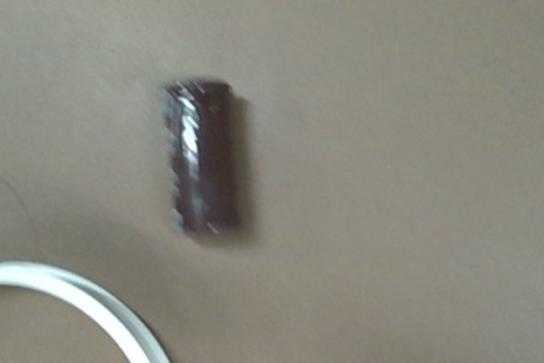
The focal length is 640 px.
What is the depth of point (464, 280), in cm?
26.5
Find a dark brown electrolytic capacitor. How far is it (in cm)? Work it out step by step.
Location: (198, 120)
Endpoints: (196, 81), (206, 233)
Apparent size = √((206 - 196)² + (233 - 81)²) = 152 px
Actual size ≈ 6.1 cm
Depth = focal length · actual size / apparent size = 640 · 6.1 / 152 = 25.7 cm
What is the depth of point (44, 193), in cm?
29.6
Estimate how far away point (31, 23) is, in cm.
29.2
